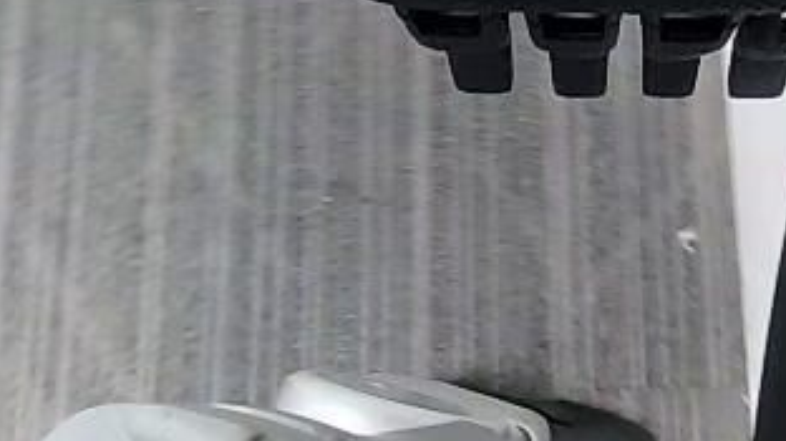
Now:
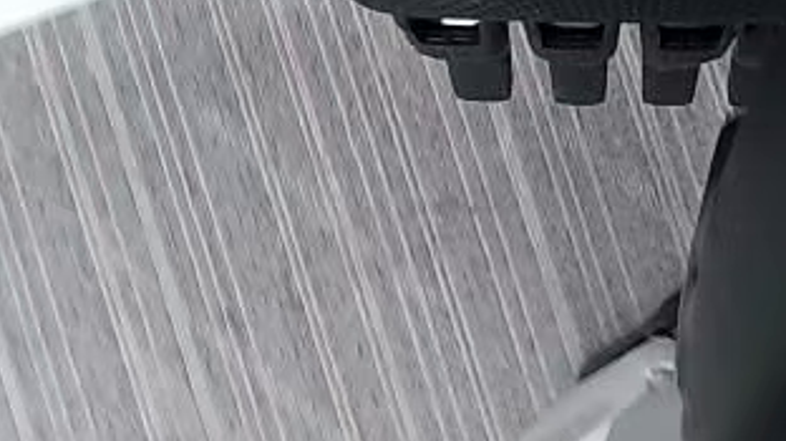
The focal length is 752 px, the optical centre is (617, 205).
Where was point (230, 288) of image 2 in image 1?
[70, 198]
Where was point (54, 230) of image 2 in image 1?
out of view
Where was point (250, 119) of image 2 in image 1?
[165, 44]
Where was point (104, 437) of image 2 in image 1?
out of view
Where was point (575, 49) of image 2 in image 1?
on the gripper
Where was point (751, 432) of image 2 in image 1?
on the gripper
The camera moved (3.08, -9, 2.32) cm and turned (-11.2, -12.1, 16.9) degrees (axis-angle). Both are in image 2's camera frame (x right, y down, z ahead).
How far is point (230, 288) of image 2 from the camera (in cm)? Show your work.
In image 1: (70, 198)
Lens distortion: small
Without the rotation = (70, 198) rotated by (11.2, 12.1, -16.9) degrees = (279, 181)
Shift in y = 181 - 288 = -107 px
Pixels from centre = 181 - 205 = -24 px
Depth = (focal length * move down - pixels from centre * move ahead) / shift = (752 * (-9) - (-24) * 2.32) / (-107) = (-6768 - (-55.68)) / (-107) = -6712.32 / (-107) = 62.7 cm
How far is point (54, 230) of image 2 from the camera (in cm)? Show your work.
In image 1: out of view, so can't triangulate
Depth ≈ 64.4 cm
